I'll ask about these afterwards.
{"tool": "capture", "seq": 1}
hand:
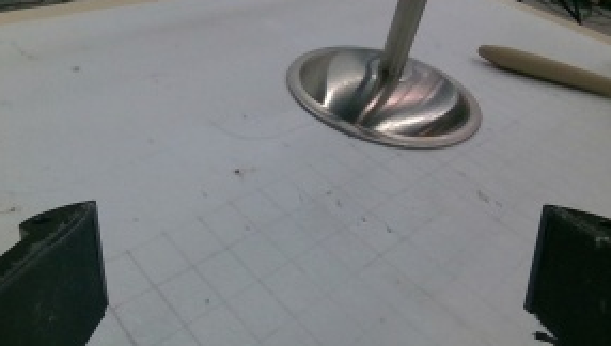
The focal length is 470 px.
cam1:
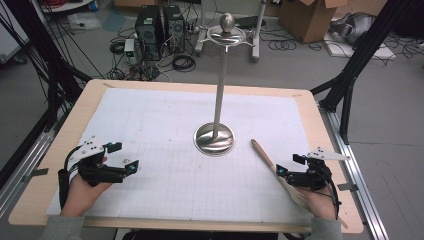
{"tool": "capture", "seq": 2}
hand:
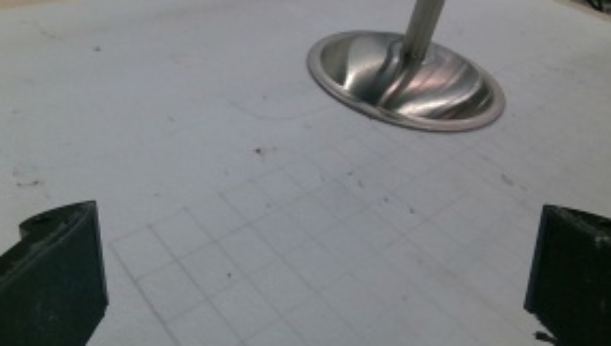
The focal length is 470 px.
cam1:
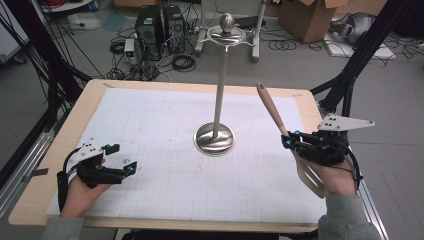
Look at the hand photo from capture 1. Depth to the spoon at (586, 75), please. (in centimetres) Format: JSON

{"estimate_cm": 43.2}

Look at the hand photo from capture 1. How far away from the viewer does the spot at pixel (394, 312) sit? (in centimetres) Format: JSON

{"estimate_cm": 20.7}

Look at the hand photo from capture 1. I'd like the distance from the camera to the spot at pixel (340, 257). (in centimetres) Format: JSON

{"estimate_cm": 22.8}

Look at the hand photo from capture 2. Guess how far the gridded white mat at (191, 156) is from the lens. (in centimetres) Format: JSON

{"estimate_cm": 25.0}

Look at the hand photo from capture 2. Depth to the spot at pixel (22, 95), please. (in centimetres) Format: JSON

{"estimate_cm": 26.8}

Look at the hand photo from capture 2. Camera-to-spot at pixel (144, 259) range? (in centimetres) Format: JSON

{"estimate_cm": 19.2}

